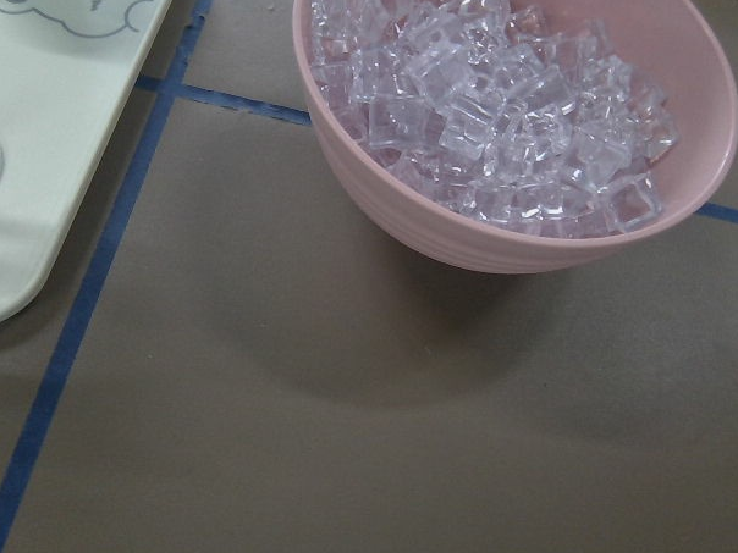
Check whether the distance from the camera to the point at <548, 208> exceeds 20 cm. Return a boolean.
Answer: True
what is distance of the point at <148, 521> to the camera
Use cm. Number only.
Answer: 24
Give me the range from the camera to the point at <276, 7>. Use cm. Number only.
Answer: 36
Depth to the point at <40, 278>, please. Use cm. Number only.
Answer: 26
How much distance separates the camera from the point at <325, 93> in cm? Number only.
Answer: 26
the depth at the point at <715, 101> in cm? Number only.
Answer: 27
